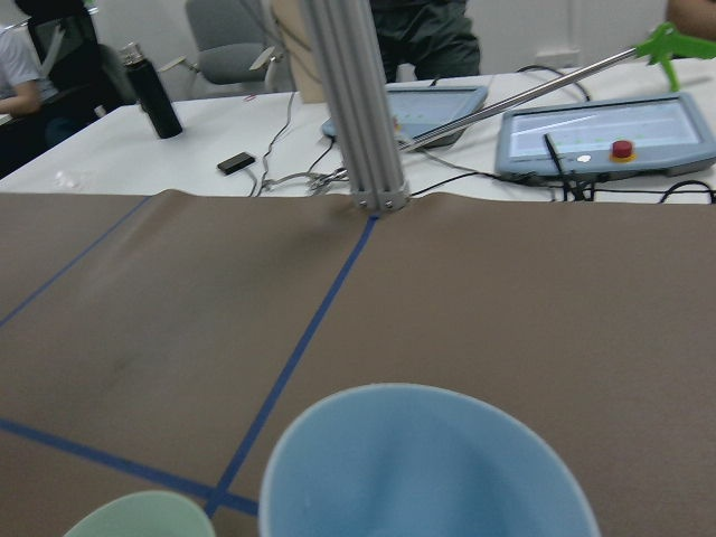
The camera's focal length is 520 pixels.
(1) What distance is there between the spot at <604, 502> and the spot at <95, 459>, in cm? Just the number.
Solution: 38.1
(2) How far away does the spot at <55, 290> sit from the point where this was shot, in cm? Just the number.
Solution: 64.6
(3) Tell me which of the spot at <95, 459> and the spot at <604, 502> sits nearer to the lens.
Solution: spot at <604, 502>
(4) What distance is the spot at <260, 180> from the camera at, in cm? Just the number.
Solution: 100.5
